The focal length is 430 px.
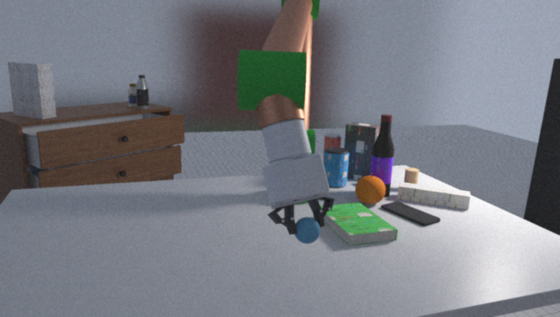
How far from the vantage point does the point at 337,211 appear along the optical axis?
41.06 inches

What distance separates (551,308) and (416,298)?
5.501ft

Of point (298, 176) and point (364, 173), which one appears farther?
point (364, 173)

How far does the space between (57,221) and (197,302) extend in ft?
1.58

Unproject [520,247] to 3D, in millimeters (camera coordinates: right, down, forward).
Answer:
(525, 194, 947)

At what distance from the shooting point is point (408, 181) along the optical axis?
4.215ft

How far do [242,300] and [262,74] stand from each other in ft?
1.20

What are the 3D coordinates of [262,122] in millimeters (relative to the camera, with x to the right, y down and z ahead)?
(-26, -54, 651)

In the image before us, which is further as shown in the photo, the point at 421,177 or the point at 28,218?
the point at 421,177

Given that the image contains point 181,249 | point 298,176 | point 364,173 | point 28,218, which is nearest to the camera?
point 298,176

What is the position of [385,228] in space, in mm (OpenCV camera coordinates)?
(232, 154, 958)

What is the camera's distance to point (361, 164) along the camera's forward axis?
136.4cm

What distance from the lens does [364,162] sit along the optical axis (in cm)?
135.9

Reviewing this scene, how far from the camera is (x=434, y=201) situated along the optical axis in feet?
3.89

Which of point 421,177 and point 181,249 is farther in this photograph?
point 421,177

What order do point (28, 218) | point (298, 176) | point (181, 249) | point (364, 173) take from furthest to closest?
point (364, 173) > point (28, 218) > point (181, 249) > point (298, 176)

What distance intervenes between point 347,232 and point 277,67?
0.44 metres

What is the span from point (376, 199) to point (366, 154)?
23.9 centimetres

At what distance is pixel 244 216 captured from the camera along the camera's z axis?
3.465 feet

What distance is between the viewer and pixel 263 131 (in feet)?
2.15

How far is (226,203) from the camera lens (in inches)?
45.00

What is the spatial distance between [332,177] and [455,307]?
61.6cm

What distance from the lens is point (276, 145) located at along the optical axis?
638mm
